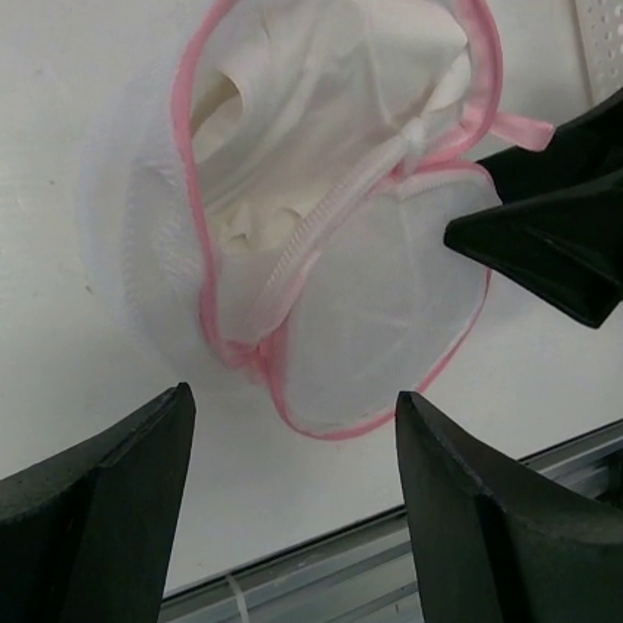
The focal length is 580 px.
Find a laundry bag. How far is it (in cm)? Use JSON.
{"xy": [277, 175], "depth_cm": 24.5}
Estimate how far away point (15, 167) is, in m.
0.255
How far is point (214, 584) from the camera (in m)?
0.318
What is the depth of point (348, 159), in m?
0.239
